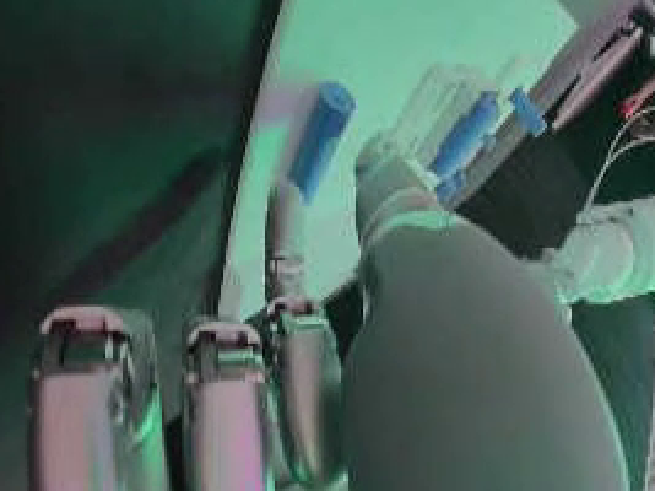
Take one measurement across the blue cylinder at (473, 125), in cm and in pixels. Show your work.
Real span: about 6.3 cm
Opposite edges: (437, 175), (494, 98)
Span in the image = sqrt((494 - 437)^2 + (175 - 98)^2) = 96 px
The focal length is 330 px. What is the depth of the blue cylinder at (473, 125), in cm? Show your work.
Depth = focal length * real span / span in the image = 330 * 6.3 / 96 = 21.7 cm
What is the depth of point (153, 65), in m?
0.076
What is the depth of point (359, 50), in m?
0.124
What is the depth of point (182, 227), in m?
0.138
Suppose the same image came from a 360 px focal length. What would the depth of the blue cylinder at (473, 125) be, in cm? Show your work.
Depth = focal length * real span / span in the image = 360 * 6.3 / 96 = 23.6 cm
